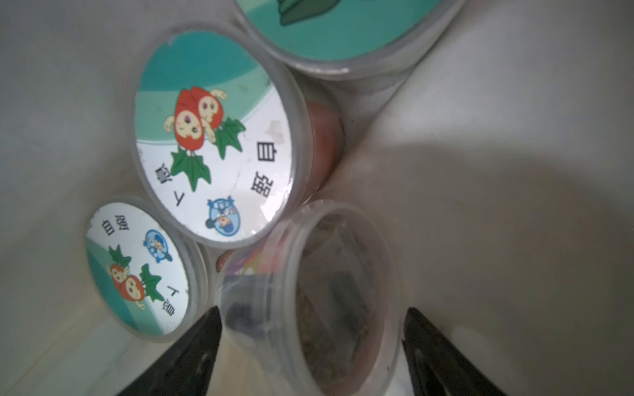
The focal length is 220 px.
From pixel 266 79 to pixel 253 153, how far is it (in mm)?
25

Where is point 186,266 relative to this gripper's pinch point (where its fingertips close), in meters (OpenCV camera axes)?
(-0.068, -0.016, 0.023)

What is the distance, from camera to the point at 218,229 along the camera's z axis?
0.322 feet

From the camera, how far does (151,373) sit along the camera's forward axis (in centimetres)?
6.2

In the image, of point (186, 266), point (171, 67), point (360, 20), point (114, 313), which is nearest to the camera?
point (360, 20)

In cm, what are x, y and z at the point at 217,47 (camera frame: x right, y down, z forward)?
(-3.5, -5.0, 8.1)

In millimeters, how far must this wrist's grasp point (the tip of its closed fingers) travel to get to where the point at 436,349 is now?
46

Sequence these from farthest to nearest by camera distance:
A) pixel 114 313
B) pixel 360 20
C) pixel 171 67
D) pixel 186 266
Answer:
pixel 114 313 → pixel 186 266 → pixel 171 67 → pixel 360 20

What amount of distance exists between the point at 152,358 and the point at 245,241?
0.717ft

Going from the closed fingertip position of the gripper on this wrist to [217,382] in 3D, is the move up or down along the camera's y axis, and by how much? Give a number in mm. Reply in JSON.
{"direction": "down", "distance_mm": 59}

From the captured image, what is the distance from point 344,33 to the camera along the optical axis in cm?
6.9

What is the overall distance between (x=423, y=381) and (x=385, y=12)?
11.5cm

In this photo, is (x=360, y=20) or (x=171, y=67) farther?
(x=171, y=67)

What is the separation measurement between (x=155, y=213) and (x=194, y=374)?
78 mm

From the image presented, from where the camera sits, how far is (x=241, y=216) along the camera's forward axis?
0.307 feet

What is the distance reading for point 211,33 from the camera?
81 mm

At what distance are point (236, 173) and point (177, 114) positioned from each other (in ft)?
0.11

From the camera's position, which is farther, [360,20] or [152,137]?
[152,137]

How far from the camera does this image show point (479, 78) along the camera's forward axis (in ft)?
0.27

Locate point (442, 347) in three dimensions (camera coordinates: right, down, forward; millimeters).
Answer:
(41, 45, 71)

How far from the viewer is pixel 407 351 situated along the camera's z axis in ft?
0.30

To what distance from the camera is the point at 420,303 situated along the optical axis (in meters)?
0.12

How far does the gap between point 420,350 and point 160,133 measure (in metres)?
0.13

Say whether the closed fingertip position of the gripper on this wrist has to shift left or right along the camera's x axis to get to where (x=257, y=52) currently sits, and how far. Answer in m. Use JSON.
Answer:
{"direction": "left", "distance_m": 0.020}

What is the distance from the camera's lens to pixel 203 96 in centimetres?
8.7

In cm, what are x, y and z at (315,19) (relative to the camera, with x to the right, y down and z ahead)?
(0.1, -5.2, 7.1)
